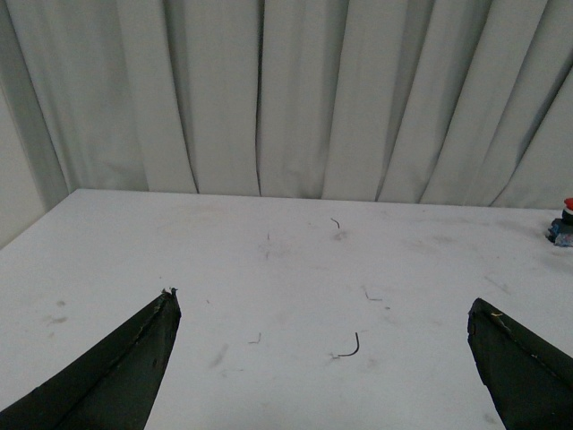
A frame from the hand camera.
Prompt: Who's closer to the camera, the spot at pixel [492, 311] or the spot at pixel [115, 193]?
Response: spot at pixel [492, 311]

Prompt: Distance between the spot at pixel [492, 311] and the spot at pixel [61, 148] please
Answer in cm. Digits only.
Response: 73.9

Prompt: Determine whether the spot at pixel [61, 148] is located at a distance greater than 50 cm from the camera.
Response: Yes.

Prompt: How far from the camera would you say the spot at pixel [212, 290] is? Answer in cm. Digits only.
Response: 48.0

